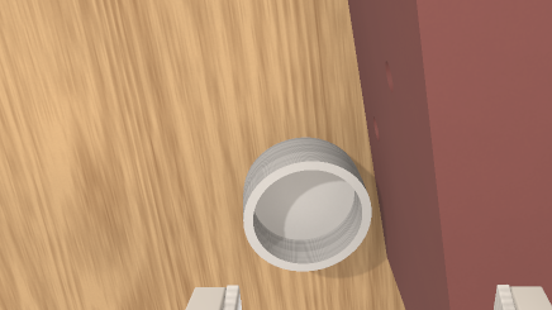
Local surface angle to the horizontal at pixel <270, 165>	90 deg
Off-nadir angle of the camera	27 deg
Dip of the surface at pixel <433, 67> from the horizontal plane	0 deg
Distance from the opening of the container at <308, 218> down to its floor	1.6 centimetres
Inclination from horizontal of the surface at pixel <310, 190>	0 deg
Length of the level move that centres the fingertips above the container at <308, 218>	5.3 centimetres
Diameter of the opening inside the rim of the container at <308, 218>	4.0 centimetres
